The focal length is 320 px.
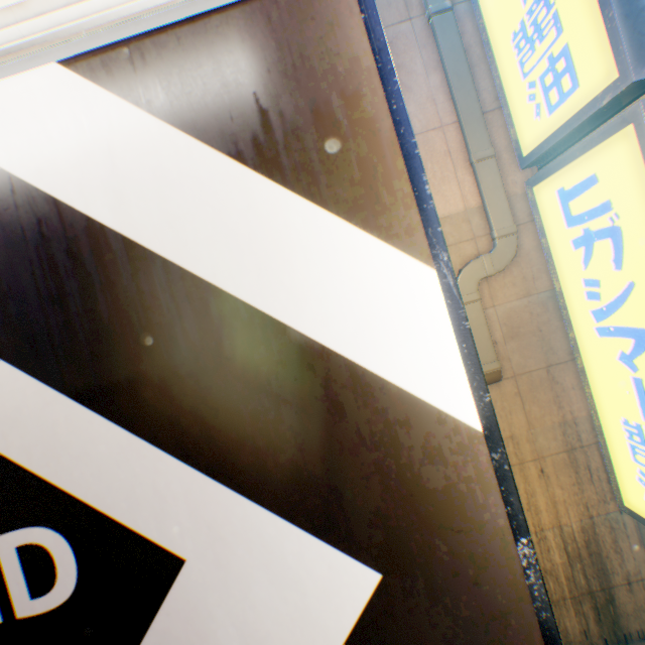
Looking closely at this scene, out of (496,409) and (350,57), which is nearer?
(350,57)

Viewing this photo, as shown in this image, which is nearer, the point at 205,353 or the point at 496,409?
the point at 205,353

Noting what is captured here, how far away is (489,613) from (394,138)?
139 centimetres

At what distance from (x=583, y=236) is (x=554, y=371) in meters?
1.93

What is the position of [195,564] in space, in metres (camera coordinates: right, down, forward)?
(-0.38, 0.72, 0.96)

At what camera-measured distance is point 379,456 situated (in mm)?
932

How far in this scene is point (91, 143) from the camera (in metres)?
0.95

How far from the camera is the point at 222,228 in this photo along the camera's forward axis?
94 centimetres

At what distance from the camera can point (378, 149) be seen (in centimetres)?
92

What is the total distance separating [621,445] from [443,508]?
4.65 m

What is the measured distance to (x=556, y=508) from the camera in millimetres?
4594

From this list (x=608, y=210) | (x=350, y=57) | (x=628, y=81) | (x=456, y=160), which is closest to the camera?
(x=350, y=57)

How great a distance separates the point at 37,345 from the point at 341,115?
1120 millimetres

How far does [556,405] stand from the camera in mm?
4574

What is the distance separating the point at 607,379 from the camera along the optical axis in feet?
12.8

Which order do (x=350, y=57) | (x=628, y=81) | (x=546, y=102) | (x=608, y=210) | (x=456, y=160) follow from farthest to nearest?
(x=456, y=160) > (x=546, y=102) > (x=608, y=210) > (x=628, y=81) > (x=350, y=57)

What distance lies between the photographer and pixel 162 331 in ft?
3.11

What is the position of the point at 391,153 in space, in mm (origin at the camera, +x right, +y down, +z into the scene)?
(197, -480, 918)

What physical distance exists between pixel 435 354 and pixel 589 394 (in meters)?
4.74

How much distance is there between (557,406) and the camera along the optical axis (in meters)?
4.57

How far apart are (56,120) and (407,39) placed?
17.6ft

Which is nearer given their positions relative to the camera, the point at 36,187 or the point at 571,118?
the point at 36,187

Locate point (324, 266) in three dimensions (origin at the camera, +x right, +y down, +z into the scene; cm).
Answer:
(0, -16, 93)
